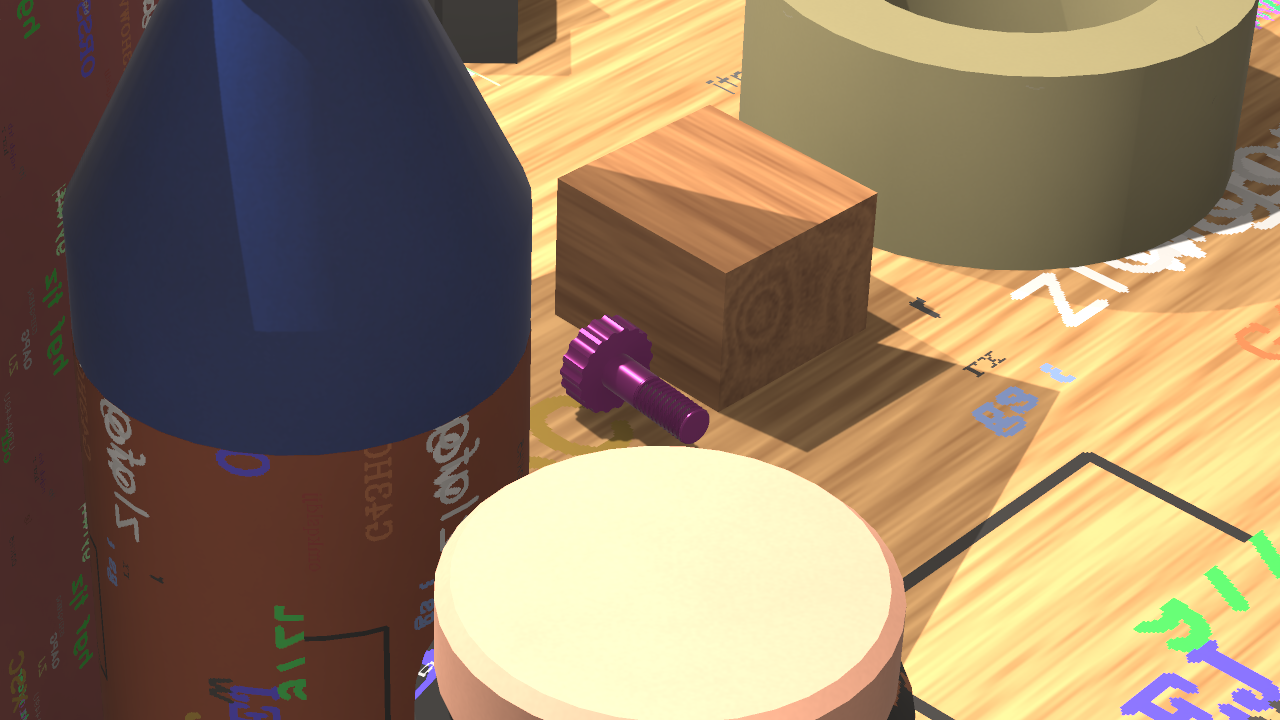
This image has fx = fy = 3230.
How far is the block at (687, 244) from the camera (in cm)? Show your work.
Real span ≈ 7.1 cm
Edges: (560, 177), (856, 333)
Span in the image = √((856 − 560)² + (333 − 177)²) = 335 px
Distance = focal length × real span / span in the image = 3230 × 7.1 / 335 = 68.5 cm
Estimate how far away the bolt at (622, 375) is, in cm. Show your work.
Real span ≈ 3.3 cm
Edges: (574, 340), (703, 434)
Span in the image = √((703 − 574)² + (434 − 340)²) = 160 px
Distance = focal length × real span / span in the image = 3230 × 3.3 / 160 = 66.6 cm
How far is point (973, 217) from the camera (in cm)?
69.0
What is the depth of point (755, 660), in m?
0.391
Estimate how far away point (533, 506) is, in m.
0.415
